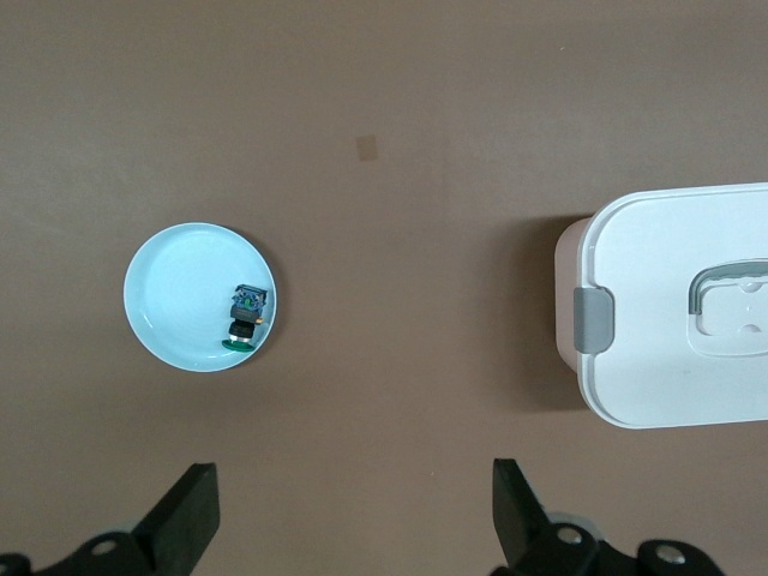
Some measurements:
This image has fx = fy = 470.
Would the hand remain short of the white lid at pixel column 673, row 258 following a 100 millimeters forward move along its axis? yes
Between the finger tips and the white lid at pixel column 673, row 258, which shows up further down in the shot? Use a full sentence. The finger tips are further down in the shot.
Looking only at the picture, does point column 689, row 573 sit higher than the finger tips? No.
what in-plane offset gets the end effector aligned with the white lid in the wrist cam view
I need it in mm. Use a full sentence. To face the white lid head-on, the hand should translate 285 millimeters to the right and 71 millimeters up.
